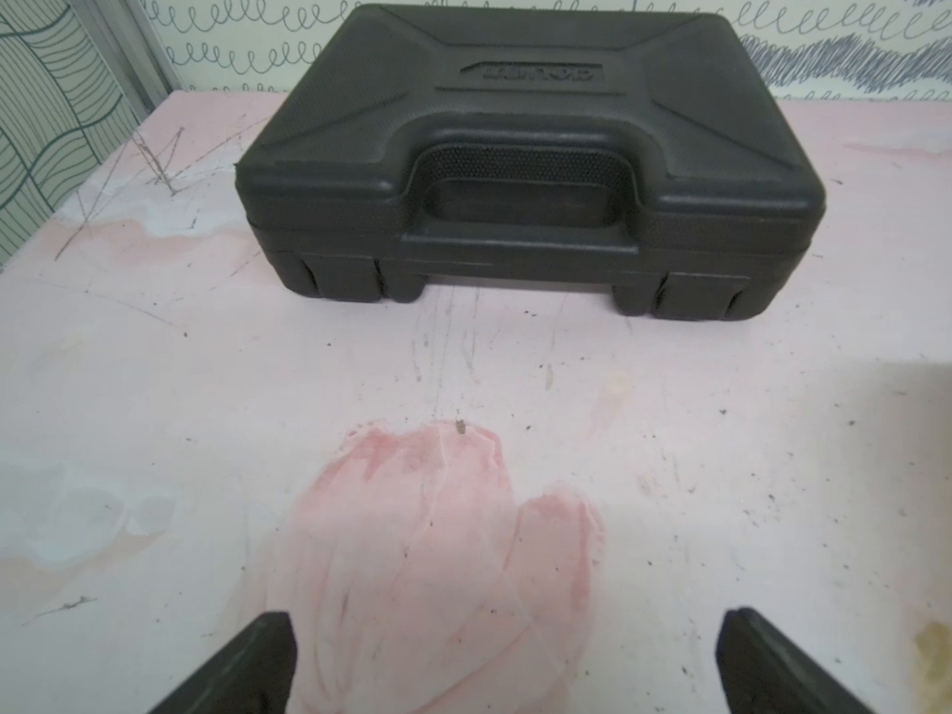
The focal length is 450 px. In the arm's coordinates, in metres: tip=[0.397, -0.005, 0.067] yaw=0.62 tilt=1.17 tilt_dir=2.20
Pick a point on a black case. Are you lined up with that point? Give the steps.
Black case: pixel (526, 162)
Going straight down, the gripper lands at: (512, 679)
Offset right in the image ≈ 0.009 m
Offset up in the image ≈ 0.173 m
Image right, in the arm's axes = (cos(yaw), sin(yaw)) = (cos(0.62), sin(0.62)) = (0.814, 0.581)
Image up, in the arm's axes = (-sin(yaw), cos(yaw)) = (-0.581, 0.814)
Move = offset right × image right + offset up × image up = 0.009 × (0.814, 0.581) + 0.173 × (-0.581, 0.814) = (-0.093, 0.146) m
Goal = tip + move = (0.397, -0.005) + (-0.093, 0.146) = (0.304, 0.141) m
Length of the move = √((-0.093)² + 0.146²) = 0.173 m
Lined up (within 0.02 m)? 0.173 ≥ 0.02, so no
